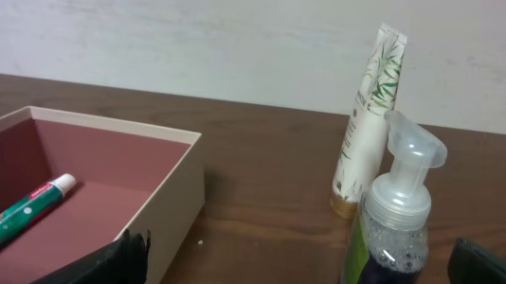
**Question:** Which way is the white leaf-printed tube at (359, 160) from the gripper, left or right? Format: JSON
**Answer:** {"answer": "right"}

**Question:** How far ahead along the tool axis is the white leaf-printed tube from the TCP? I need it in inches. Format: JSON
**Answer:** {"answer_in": 8.4}

